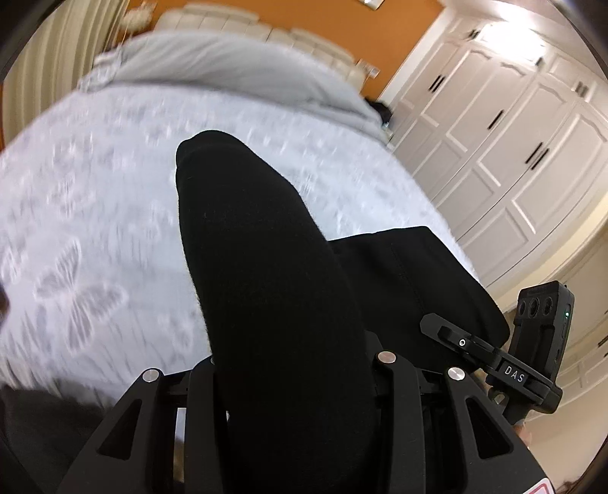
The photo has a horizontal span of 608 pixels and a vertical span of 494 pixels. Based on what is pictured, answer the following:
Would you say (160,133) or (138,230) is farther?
(160,133)

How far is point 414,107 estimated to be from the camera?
5.841 ft

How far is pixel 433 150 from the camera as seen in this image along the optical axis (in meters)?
1.609

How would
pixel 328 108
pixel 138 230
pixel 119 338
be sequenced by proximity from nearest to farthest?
pixel 119 338 → pixel 138 230 → pixel 328 108

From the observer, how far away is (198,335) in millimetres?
240

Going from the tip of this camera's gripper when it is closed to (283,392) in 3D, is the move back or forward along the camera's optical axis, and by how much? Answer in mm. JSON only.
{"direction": "back", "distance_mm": 73}

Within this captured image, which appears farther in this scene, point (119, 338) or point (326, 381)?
point (119, 338)

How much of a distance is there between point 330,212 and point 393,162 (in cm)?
84.2

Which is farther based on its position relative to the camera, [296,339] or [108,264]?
[108,264]

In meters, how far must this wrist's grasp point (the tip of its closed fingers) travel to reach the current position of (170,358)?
0.181

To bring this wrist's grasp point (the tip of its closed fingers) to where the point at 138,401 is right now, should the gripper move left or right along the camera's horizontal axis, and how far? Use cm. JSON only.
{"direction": "left", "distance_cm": 5.3}

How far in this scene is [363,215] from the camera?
583 millimetres

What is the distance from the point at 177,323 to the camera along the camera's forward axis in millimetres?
235

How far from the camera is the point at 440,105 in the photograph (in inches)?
59.11

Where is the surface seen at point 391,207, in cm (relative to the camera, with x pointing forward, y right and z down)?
(70.8, 27.7, -15.6)

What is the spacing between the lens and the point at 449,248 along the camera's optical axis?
76.5cm

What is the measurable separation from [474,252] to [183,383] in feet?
5.530

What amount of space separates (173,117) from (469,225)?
67.70 inches

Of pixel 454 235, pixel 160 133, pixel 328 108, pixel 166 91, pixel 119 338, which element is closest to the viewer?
pixel 119 338

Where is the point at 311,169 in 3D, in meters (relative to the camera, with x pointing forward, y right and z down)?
(0.614, 0.017, -0.237)

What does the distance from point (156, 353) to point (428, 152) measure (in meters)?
2.132

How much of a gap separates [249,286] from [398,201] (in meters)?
0.806

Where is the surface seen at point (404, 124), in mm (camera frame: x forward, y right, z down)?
(1908, 969, -1287)

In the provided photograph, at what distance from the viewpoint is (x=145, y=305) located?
0.226m

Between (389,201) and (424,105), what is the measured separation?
175.1 cm

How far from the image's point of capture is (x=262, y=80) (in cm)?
79.9

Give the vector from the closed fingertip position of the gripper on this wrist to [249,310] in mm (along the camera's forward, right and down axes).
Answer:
(-61, -17, -18)
